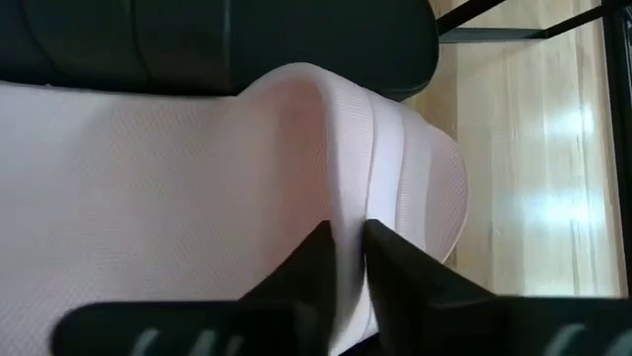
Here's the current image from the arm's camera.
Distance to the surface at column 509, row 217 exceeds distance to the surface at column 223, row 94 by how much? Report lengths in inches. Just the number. 5.6
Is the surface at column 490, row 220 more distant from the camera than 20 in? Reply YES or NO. NO
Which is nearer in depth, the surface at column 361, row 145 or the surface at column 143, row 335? surface at column 143, row 335
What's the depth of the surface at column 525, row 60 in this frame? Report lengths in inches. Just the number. 11.9
